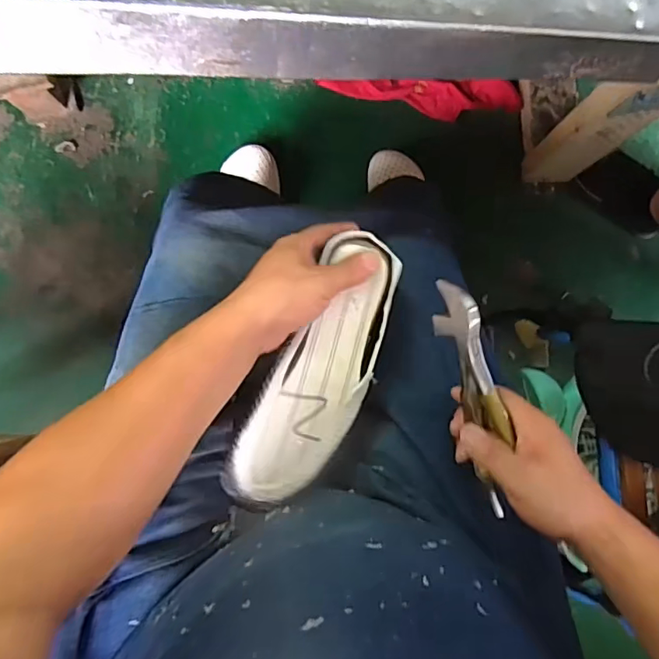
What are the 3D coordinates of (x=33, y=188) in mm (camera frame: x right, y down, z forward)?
(-538, -268, 1030)

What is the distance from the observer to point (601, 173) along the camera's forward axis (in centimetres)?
96.0

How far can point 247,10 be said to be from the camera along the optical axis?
0.333m

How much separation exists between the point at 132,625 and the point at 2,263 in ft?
2.663

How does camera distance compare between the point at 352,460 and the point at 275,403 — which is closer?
the point at 275,403

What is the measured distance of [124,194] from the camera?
1.026m

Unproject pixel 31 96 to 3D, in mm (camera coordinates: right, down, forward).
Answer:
(-516, -417, 963)

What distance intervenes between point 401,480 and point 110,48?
388mm

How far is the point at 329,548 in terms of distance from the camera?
36.5 cm

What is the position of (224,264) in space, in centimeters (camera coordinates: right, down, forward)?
(-9.5, -6.4, 51.3)

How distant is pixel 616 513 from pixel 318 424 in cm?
22.7

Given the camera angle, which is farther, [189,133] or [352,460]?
[189,133]

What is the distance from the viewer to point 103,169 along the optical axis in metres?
1.028

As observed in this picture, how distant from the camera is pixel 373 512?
0.428 m

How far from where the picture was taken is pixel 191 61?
36.2 centimetres

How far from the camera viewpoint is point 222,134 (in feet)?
3.398

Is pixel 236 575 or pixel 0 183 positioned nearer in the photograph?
pixel 236 575

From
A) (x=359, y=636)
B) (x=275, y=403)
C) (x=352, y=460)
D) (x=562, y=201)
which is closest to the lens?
(x=359, y=636)

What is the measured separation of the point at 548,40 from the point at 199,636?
0.445 metres

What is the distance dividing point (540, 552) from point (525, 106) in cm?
83.7

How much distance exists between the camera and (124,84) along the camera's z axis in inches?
41.23

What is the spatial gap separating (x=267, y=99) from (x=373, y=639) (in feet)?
3.218

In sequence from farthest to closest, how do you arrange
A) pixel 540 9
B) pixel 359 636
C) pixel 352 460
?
pixel 352 460
pixel 540 9
pixel 359 636
